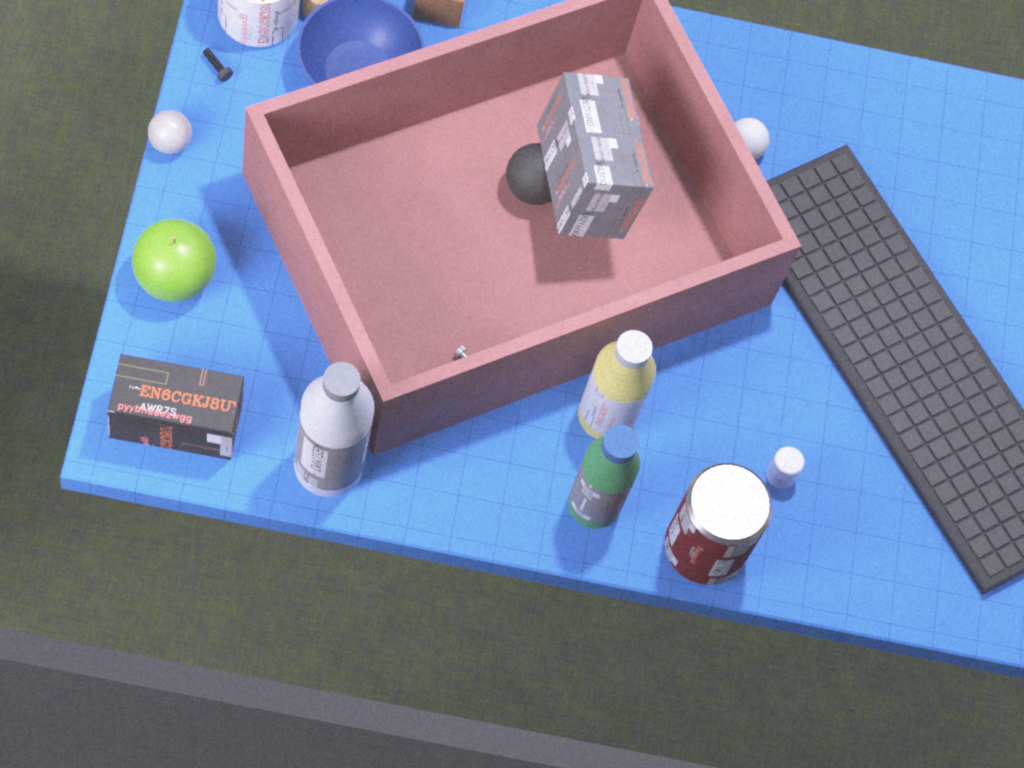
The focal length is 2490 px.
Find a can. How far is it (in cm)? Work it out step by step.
Pixel: (718, 523)
Edges: (679, 504), (756, 544)
Size in pixels = sqrt((756 - 679)^2 + (544 - 504)^2) = 87 px
True size ≈ 7.2 cm
Depth = focal length * true size / size in pixels = 2490 * 7.2 / 87 = 206.1 cm
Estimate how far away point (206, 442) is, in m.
2.13
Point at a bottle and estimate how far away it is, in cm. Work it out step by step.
Pixel: (605, 478)
Edges: (581, 465), (631, 487)
Size in pixels = sqrt((631 - 581)^2 + (487 - 465)^2) = 55 px
True size ≈ 4.6 cm
Depth = focal length * true size / size in pixels = 2490 * 4.6 / 55 = 208.3 cm
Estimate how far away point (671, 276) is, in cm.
228.1
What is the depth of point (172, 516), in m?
3.03
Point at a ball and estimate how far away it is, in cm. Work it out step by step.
Pixel: (169, 132)
Edges: (148, 132), (191, 132)
Size in pixels = 191 - 148 = 43 px
True size ≈ 3.8 cm
Depth = focal length * true size / size in pixels = 2490 * 3.8 / 43 = 220.0 cm
